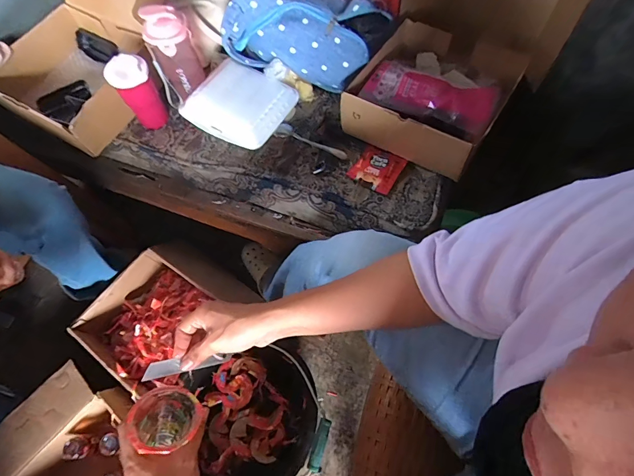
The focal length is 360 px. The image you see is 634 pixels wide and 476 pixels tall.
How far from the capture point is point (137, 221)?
0.969m

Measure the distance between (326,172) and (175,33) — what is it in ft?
1.196

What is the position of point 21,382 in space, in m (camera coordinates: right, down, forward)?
(-0.646, 0.315, 0.778)

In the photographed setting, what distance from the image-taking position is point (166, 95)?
736mm

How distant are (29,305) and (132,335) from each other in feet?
0.736

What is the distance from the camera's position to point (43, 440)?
0.725 m

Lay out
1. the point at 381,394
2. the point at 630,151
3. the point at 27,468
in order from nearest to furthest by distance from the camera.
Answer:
the point at 381,394 → the point at 27,468 → the point at 630,151

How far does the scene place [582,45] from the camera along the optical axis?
0.728 meters

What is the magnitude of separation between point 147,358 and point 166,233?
35.6cm

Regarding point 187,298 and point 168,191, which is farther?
point 187,298

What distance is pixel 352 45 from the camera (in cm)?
63.1

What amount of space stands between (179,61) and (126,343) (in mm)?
623

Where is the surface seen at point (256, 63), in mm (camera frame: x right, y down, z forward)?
(-121, -350, 714)

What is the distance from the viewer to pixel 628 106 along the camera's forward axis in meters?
0.834

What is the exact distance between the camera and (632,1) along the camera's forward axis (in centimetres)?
65.2

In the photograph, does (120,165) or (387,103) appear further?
(120,165)

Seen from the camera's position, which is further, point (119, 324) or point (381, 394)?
point (119, 324)

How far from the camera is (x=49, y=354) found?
2.540 feet

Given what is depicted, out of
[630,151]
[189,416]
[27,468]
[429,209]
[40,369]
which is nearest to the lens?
[189,416]

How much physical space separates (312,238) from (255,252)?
0.312 meters

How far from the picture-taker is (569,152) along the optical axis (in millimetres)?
949

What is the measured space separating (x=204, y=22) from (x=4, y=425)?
3.061 ft

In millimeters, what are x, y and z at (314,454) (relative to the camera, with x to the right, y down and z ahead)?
(-4, 345, 568)
